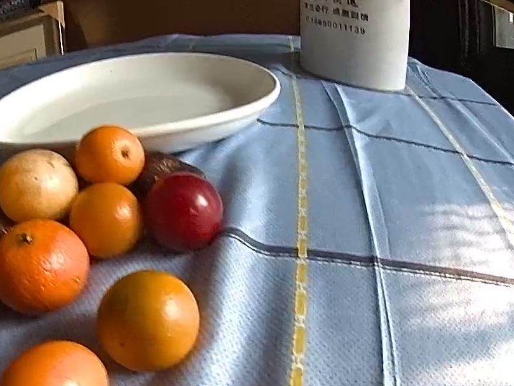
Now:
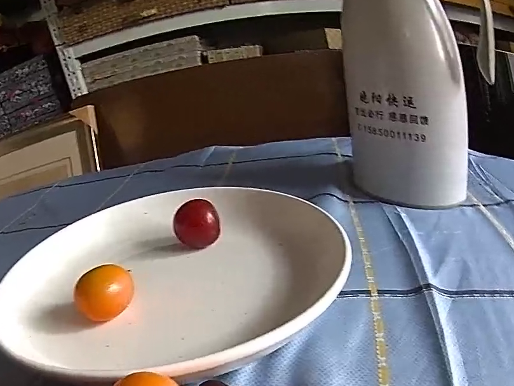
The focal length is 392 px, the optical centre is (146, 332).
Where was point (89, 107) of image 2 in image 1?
[59, 3]
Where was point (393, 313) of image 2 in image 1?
[316, 139]
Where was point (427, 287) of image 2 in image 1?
[348, 127]
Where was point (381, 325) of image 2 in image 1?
[304, 144]
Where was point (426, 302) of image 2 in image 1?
[345, 135]
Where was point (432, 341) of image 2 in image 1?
[347, 157]
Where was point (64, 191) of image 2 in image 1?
[33, 67]
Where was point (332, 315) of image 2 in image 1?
[262, 134]
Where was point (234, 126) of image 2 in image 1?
[199, 27]
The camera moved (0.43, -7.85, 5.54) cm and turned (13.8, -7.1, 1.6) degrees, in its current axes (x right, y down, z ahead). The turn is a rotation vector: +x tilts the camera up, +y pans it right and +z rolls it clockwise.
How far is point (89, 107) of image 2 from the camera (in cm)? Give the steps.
Match in image 1: (59, 3)
Lens distortion: too large to triangulate
Depth ≈ 110.0 cm
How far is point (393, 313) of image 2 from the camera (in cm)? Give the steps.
Match in image 1: (316, 139)
Lens distortion: too large to triangulate
Depth ≈ 21.2 cm
